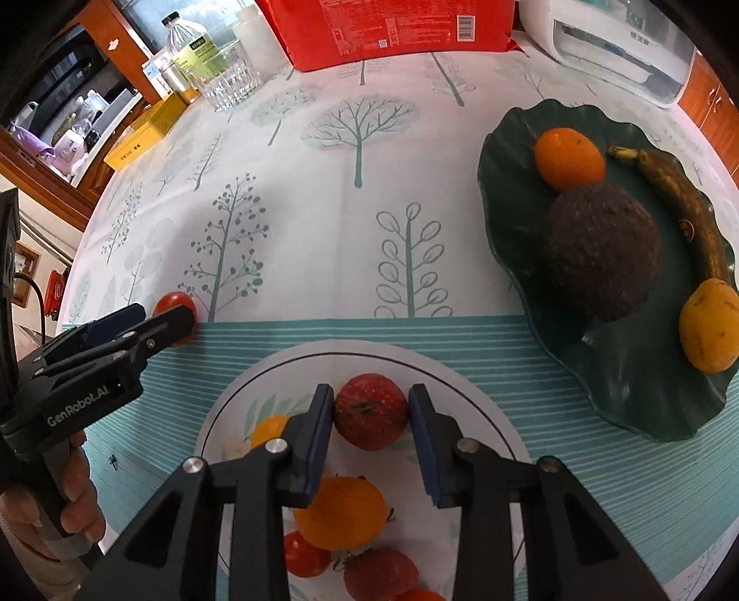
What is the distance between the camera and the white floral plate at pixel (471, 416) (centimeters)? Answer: About 12.1 cm from the camera.
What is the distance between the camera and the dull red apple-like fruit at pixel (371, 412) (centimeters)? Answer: About 10.5 cm from the camera.
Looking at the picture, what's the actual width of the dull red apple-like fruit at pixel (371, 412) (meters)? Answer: Probably around 0.032 m.
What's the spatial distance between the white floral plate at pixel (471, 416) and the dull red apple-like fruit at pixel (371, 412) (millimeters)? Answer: About 51 mm apart.
